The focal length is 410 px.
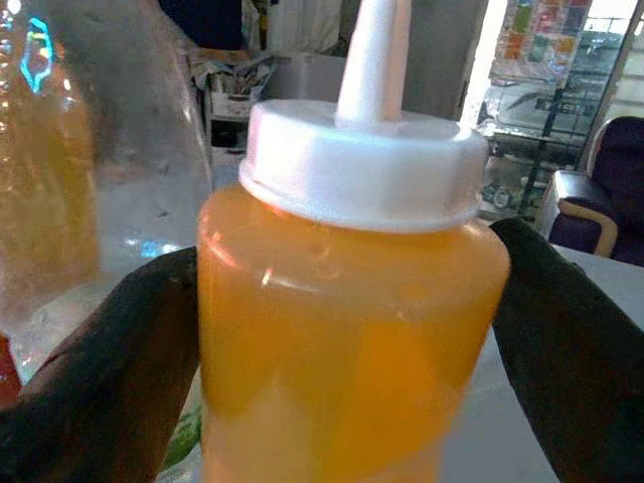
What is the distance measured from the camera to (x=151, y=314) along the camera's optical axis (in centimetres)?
6.5

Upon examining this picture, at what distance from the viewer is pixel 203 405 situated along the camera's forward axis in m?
0.08

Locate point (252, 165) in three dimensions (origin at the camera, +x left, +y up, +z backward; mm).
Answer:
(11, 11, -63)

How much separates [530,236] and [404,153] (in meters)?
0.04

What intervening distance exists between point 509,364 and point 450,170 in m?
0.05

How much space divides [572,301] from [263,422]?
0.181ft

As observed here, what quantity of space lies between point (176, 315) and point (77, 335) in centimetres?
1.5

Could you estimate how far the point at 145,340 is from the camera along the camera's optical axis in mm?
62

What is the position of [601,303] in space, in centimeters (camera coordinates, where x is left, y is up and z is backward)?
(-4.5, -1.1, -6.5)

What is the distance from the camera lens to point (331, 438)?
0.07m

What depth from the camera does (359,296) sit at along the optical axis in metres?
0.06

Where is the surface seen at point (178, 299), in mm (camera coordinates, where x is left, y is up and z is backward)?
(25, -11, -71)

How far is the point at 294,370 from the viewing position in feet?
0.21

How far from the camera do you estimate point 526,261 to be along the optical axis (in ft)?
0.24

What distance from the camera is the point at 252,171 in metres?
0.06

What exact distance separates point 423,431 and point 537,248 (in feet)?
0.13

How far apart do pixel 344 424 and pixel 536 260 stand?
0.04 m

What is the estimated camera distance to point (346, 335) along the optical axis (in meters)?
0.06
